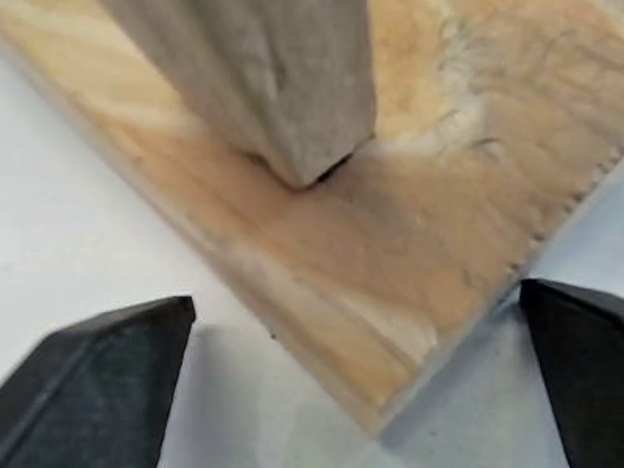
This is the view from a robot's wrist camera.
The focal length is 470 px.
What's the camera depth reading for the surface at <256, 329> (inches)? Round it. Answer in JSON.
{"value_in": 4}

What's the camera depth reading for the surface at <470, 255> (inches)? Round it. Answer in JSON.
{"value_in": 3}

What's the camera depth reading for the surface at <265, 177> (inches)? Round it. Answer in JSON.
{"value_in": 4}

